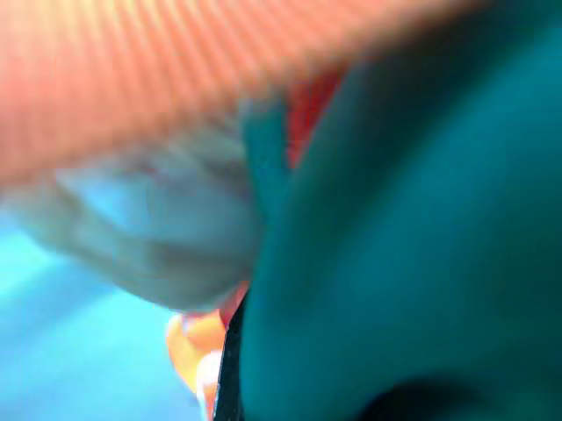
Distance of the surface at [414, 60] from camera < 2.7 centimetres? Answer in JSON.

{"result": false}

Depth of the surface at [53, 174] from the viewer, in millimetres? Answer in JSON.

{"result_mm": 56}

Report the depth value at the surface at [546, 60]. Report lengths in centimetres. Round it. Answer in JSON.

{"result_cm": 4}

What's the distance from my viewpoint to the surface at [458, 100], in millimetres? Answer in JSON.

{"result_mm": 50}

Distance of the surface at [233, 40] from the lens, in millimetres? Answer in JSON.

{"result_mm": 46}

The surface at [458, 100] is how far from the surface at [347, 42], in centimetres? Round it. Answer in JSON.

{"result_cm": 2}

